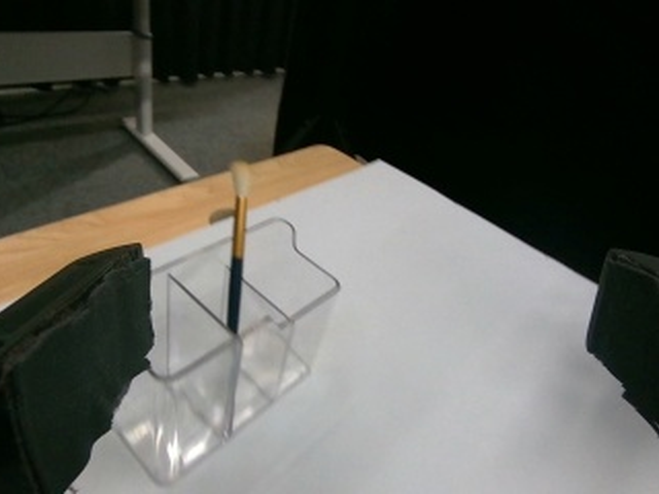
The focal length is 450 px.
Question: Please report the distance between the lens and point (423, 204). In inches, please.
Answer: The depth of point (423, 204) is 22.1in.

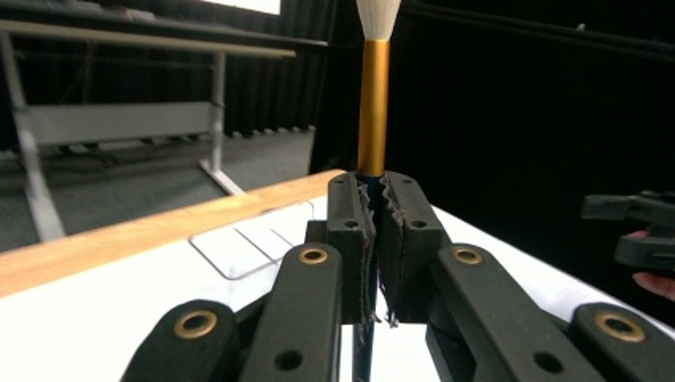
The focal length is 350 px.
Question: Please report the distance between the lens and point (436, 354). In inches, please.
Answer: The depth of point (436, 354) is 2.9in.

